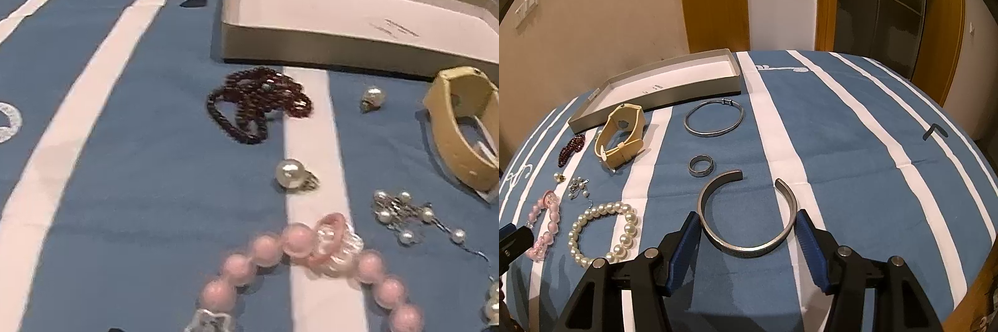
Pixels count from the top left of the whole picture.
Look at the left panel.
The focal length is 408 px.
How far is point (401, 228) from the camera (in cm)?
18.3
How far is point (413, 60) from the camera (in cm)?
25.7
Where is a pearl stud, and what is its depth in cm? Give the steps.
Pixel: (293, 172)
Edge pixels: (278, 164), (308, 191)
Apparent span = sqrt((308 - 278)**2 + (191 - 164)**2) = 40 px
Real span ~ 1.9 cm
Depth = focal length * real span / apparent span = 408 * 1.9 / 40 = 19.4 cm
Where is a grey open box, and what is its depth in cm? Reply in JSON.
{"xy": [376, 54], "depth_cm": 25.1}
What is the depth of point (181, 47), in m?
0.253
